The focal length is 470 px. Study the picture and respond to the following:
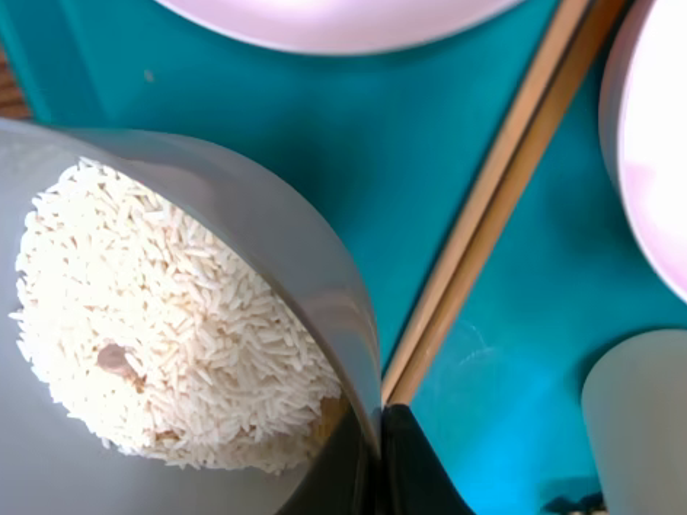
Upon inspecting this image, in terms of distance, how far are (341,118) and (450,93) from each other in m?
0.035

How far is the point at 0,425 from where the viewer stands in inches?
4.54

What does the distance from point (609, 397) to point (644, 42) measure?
118mm

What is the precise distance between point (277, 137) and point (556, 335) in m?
0.124

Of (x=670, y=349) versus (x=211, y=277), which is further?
(x=670, y=349)

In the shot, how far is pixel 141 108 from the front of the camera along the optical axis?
163mm

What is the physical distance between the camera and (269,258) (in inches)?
2.90

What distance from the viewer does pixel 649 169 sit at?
133 millimetres

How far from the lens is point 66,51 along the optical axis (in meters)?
0.158

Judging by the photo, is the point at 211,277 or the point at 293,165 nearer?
the point at 211,277

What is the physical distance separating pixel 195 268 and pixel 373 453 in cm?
5.8

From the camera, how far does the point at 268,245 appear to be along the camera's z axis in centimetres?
7.7

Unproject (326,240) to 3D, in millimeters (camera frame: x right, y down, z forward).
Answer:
(-3, -4, 103)

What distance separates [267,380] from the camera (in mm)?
112

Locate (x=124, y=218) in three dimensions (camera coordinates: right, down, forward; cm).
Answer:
(-4.7, -0.8, 10.6)

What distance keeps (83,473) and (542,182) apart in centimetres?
15.5

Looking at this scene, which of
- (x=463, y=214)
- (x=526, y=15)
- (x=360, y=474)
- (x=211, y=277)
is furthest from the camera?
(x=463, y=214)

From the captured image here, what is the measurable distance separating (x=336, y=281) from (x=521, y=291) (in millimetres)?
100

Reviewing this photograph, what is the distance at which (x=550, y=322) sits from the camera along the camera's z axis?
170 mm

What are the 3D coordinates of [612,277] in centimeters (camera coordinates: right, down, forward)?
(9.5, 0.7, 15.9)

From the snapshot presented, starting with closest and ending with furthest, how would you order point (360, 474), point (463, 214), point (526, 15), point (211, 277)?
point (360, 474)
point (211, 277)
point (526, 15)
point (463, 214)

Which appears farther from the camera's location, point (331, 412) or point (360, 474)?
point (331, 412)

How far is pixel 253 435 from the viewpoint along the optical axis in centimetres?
11.9
